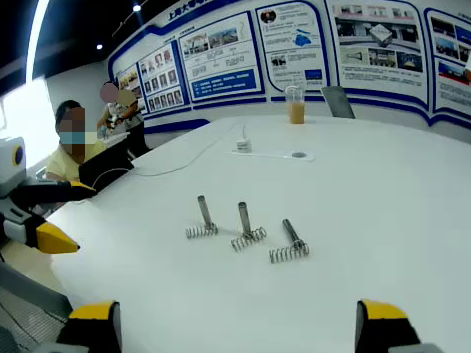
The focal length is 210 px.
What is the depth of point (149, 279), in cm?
26.6
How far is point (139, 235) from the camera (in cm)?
35.9
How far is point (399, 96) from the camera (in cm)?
137.3
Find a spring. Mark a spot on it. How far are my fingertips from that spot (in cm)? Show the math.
Where the fingertips would meet: at (246, 301), depth ≈ 12.5 cm
Spring: at (259, 233), depth ≈ 31.4 cm
Forward = object depth - fingertip depth = 31.4 - 12.5 = 18.9 cm
Right of the fingertips ≈ 2.6 cm
Down from the fingertips ≈ -1.9 cm
Total distance = sqrt(forward^2 + right^2 + down^2) = sqrt(18.9^2 + 2.6^2 + (-1.9)^2) = 19.2 cm
